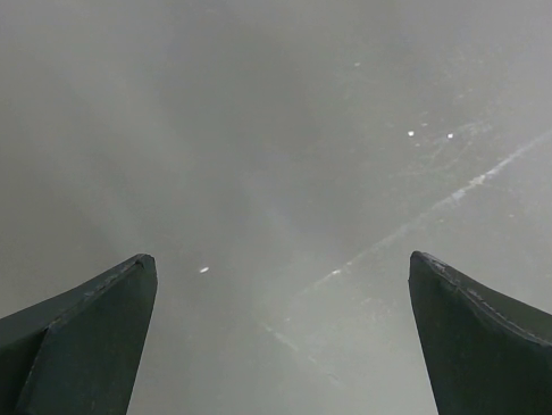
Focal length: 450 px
The distance from the camera to the spot at [395, 248] is 239 millimeters.
The distance of the spot at [475, 89] from the bare dark table at pixel [283, 105] is about 100 millimeters.
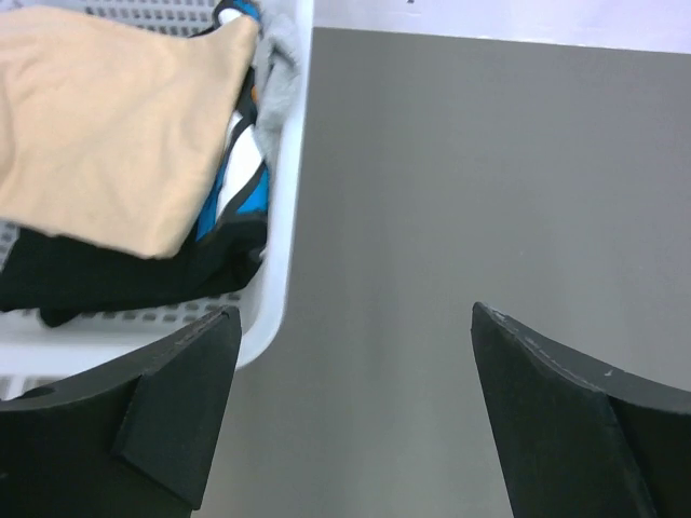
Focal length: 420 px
The distance from the camera to the tan shirt at pixel [103, 119] is 319 millimeters.
The distance of the basket at pixel [275, 291] from the tan shirt at pixel [103, 119] is about 210 millimeters.
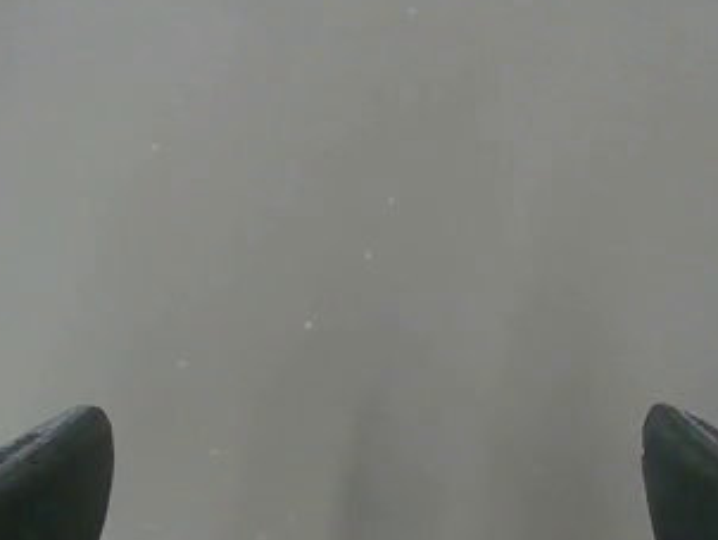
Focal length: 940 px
The distance from the camera to the bare dark mat at pixel [353, 79] is 305 millimeters.
The distance of the bare dark mat at pixel [353, 79] from the spot at [652, 260] is about 111 millimeters.
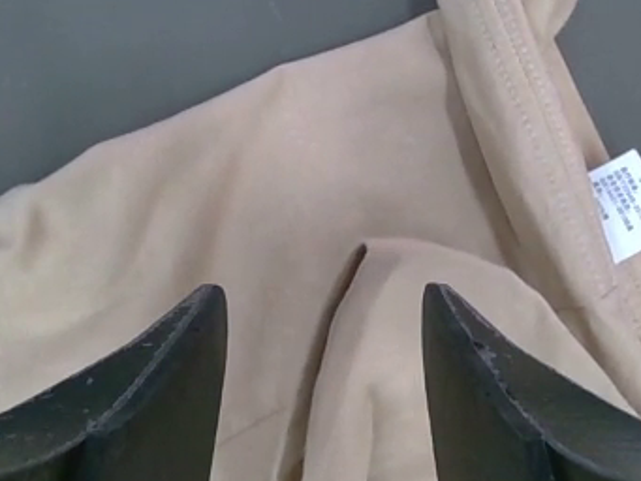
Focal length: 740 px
The distance from the camera to the white label at pixel [628, 203] is 231 millimeters.
The distance of the white label at pixel [628, 203] from the shirt at pixel [117, 250] is about 161 millimeters.
